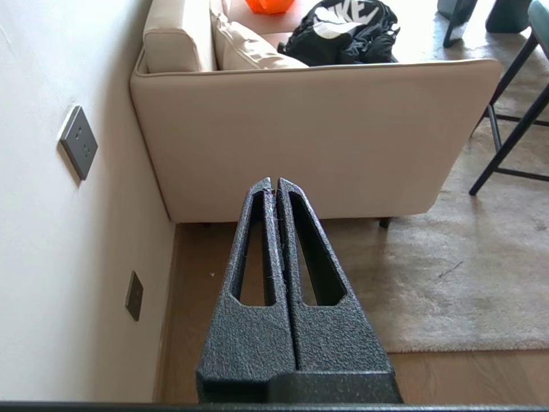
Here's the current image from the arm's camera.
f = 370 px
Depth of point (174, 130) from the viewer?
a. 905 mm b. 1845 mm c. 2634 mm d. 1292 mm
a
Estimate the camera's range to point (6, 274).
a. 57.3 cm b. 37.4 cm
b
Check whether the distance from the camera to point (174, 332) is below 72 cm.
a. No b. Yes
a
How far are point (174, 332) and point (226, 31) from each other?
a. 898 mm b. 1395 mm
a
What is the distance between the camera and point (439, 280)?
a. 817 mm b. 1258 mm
b
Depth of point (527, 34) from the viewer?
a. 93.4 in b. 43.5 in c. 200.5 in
a
